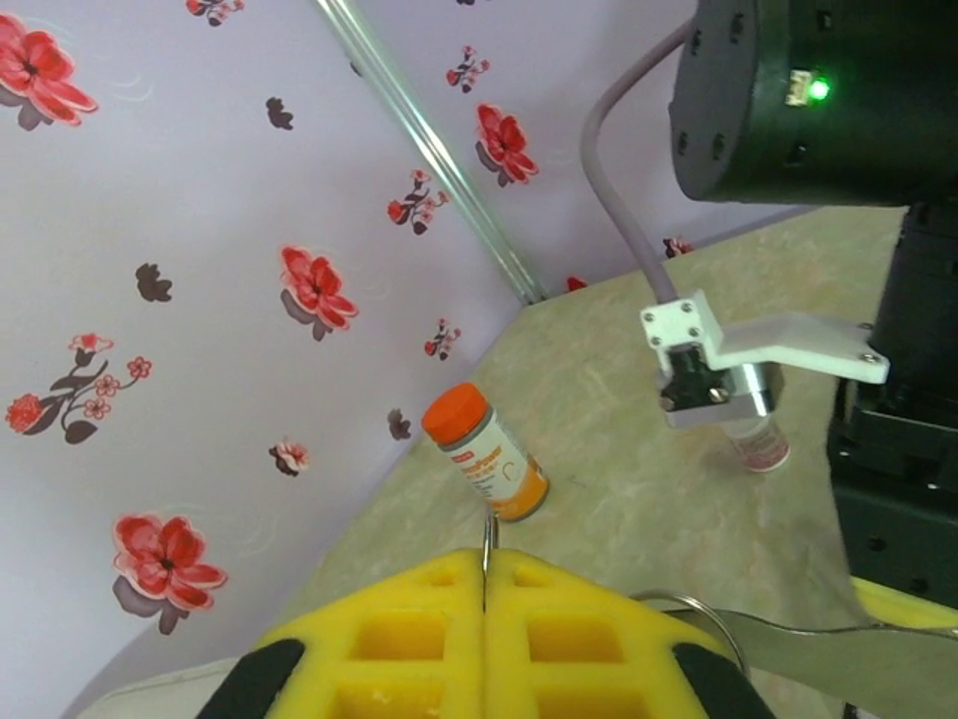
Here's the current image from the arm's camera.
The pill bottle at 460,420 is approximately 5cm in width.
The pill bottle at 460,420 appears at a camera distance of 44cm.
A ruler laid along the pill bottle at 460,420 would read about 12cm.
